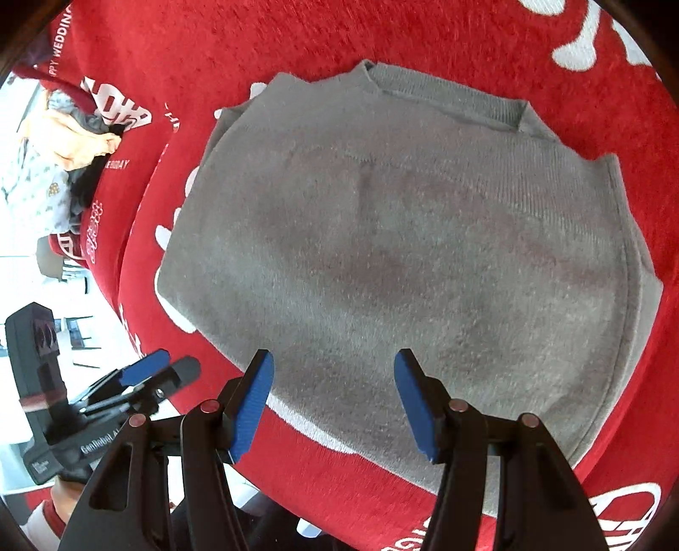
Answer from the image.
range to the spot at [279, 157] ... 19 cm
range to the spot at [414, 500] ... 15 cm
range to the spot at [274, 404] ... 20 cm
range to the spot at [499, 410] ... 11 cm
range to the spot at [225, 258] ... 20 cm
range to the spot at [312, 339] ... 16 cm
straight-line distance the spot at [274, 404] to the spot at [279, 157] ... 20 cm
